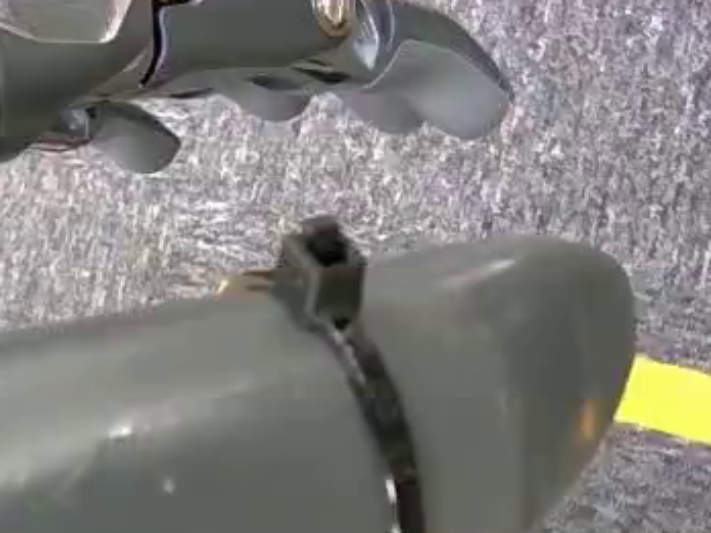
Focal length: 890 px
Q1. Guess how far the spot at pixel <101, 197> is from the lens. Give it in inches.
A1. About 29.8 in.

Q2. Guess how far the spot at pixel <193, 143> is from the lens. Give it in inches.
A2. About 28.3 in.

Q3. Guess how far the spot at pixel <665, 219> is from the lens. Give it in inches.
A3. About 22.3 in.

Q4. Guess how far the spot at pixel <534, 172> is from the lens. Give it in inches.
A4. About 23.7 in.

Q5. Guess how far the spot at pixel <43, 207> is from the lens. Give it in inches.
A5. About 30.9 in.

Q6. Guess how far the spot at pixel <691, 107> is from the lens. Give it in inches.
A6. About 22.2 in.

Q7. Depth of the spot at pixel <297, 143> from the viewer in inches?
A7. About 26.7 in from the camera.

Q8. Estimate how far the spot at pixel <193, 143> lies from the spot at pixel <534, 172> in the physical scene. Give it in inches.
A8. Roughly 10.9 in.

